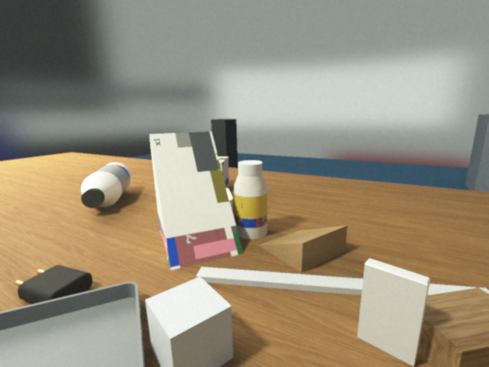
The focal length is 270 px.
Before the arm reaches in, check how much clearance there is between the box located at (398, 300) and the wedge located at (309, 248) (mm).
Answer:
about 80 millimeters
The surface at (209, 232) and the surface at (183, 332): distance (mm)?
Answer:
about 160 millimeters
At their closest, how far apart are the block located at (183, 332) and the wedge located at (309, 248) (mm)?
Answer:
about 108 millimeters
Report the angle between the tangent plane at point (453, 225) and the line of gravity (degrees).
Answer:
about 90 deg
